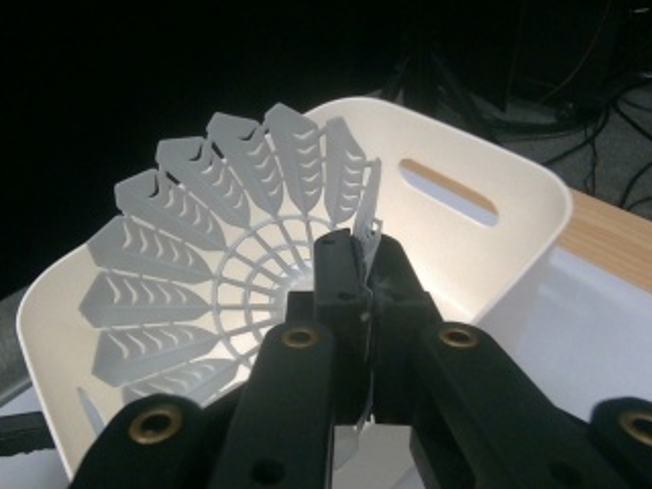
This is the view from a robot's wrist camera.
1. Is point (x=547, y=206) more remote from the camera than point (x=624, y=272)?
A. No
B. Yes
A.
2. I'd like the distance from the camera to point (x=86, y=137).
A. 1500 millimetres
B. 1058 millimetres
B.
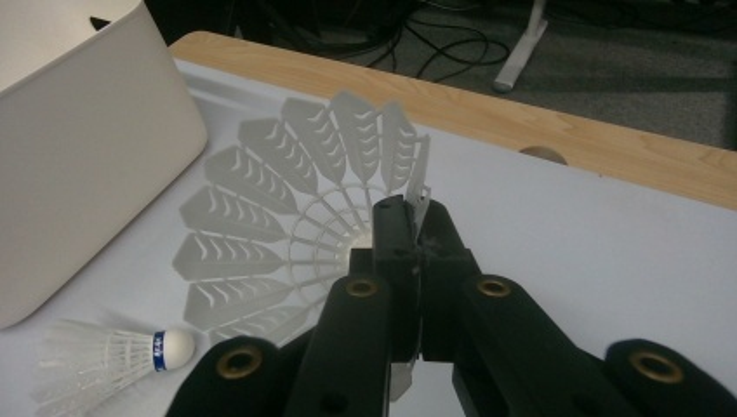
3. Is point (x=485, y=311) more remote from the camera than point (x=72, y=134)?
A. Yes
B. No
B.
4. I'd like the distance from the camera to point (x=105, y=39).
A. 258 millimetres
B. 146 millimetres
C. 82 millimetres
A.
